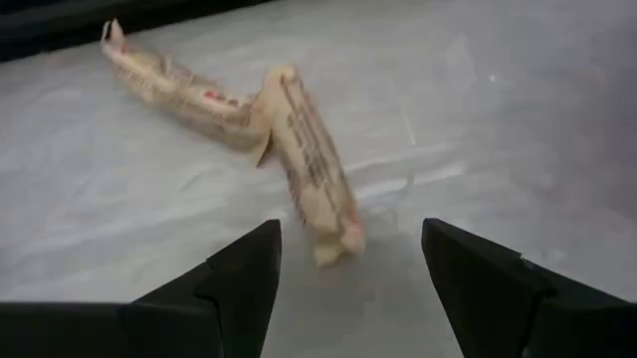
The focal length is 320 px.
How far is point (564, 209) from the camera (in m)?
0.143
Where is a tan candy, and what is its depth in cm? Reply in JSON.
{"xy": [213, 112], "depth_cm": 12.8}
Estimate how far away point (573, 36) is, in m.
0.152
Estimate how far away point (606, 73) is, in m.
0.150
